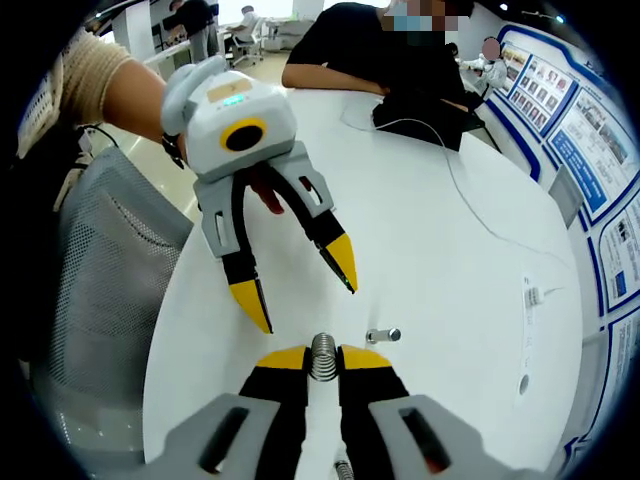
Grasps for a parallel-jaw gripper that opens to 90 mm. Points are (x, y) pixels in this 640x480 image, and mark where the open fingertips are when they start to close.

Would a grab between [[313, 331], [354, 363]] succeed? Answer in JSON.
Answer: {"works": false, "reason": "misses"}

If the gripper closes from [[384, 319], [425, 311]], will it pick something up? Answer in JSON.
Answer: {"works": false, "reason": "finger_hits_object"}

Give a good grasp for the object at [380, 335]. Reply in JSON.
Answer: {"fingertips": [[376, 315], [385, 356]]}

